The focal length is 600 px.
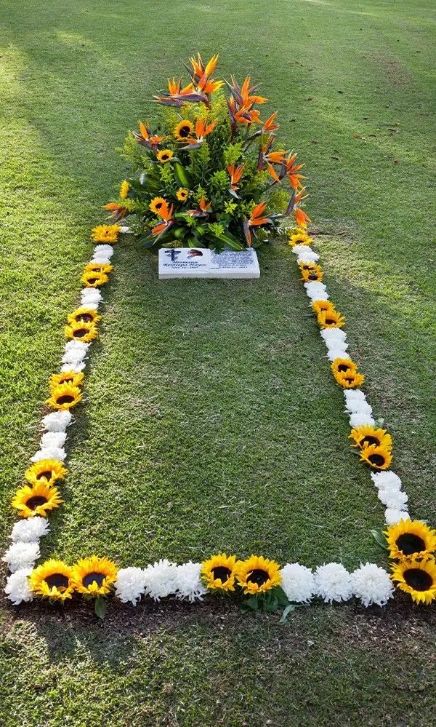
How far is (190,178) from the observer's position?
11.9ft

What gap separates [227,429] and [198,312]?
0.89 meters

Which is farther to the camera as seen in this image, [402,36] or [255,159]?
[402,36]

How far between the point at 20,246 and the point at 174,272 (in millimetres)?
1000

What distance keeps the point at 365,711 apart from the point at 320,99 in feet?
19.7

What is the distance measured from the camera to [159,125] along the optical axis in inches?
147

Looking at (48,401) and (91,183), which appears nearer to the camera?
(48,401)

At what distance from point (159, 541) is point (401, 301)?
2050 mm

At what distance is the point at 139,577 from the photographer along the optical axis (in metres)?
1.90

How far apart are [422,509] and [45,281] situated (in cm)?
229

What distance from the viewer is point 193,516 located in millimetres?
2143

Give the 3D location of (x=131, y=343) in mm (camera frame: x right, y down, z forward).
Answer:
(-426, -101, 2951)

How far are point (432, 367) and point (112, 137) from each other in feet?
11.7

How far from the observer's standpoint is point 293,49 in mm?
7785

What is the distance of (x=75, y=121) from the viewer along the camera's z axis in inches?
213

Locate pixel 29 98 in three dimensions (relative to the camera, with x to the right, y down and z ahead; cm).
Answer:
(-182, -256, 577)

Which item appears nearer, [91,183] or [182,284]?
[182,284]

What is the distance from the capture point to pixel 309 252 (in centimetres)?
371

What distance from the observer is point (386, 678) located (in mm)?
1722

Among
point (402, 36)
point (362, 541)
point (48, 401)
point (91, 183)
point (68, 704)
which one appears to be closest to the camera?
point (68, 704)

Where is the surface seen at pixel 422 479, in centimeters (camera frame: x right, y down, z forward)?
(80, 46, 234)

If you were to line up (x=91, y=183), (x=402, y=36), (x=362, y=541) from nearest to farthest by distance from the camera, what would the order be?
(x=362, y=541)
(x=91, y=183)
(x=402, y=36)

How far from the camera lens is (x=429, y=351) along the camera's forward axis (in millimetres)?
3012
